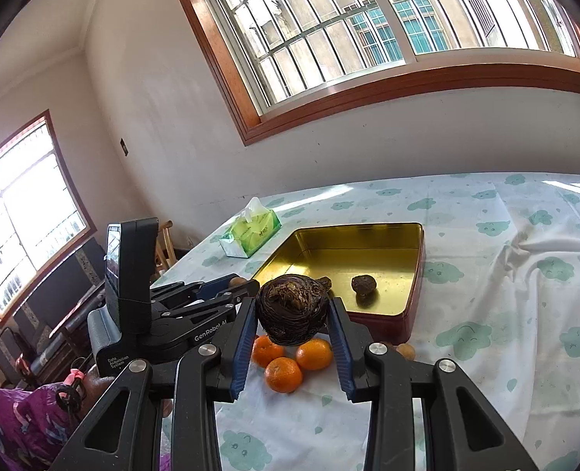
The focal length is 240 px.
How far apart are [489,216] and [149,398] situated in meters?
0.492

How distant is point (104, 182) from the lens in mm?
2152

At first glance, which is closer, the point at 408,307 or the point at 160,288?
the point at 408,307

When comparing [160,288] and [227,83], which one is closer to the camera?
[160,288]

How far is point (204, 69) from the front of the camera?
890 mm

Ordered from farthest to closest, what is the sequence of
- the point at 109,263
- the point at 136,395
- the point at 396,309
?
the point at 396,309, the point at 109,263, the point at 136,395

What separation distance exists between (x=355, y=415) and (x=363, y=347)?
0.531 ft

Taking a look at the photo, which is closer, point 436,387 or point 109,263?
point 436,387

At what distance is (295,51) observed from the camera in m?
0.835

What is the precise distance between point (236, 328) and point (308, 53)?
110.6cm

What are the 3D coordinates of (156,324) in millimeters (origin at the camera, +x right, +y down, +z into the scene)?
(-103, 67, 153)

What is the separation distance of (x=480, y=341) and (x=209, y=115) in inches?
51.00

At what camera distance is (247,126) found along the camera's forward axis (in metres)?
0.964

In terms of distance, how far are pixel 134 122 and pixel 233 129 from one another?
51.99 inches

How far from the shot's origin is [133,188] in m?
2.409

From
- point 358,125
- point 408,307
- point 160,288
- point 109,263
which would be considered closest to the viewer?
point 109,263

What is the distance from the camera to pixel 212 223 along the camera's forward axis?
1.644m

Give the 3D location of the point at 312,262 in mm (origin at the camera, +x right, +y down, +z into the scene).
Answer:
(40, 50, 427)

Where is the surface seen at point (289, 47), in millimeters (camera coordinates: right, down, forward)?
(-6, -855, 831)

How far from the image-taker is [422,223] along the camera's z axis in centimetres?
39.2

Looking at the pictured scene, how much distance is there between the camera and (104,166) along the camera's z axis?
6.954 ft

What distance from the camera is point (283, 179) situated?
1.024 meters

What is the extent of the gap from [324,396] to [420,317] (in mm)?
141
